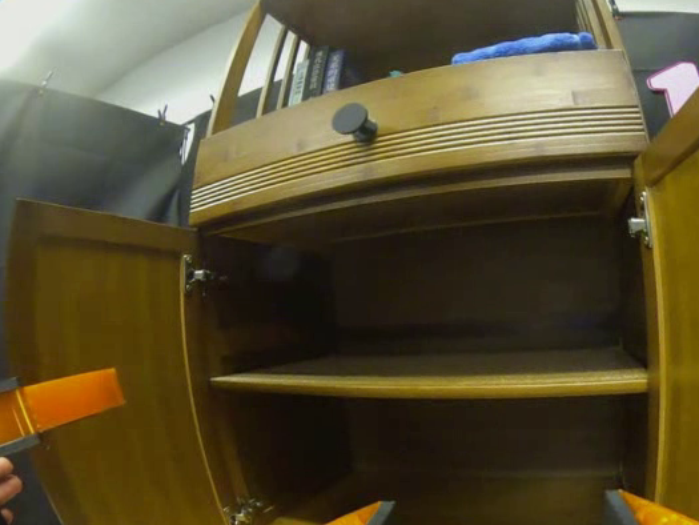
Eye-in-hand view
Question: Camera distance of point (677, 31)? Answer in a sentence.
Answer: The camera is separated from point (677, 31) by 752 mm.

Question: how far is point (212, 392) from point (677, 31) in real life
Tell me briefly.
Answer: Straight-line distance, point (677, 31) to point (212, 392): 1410 mm.

Question: What's the depth to point (437, 235)? Answer in a sentence.
Answer: The estimated depth of point (437, 235) from the camera is 823 mm.

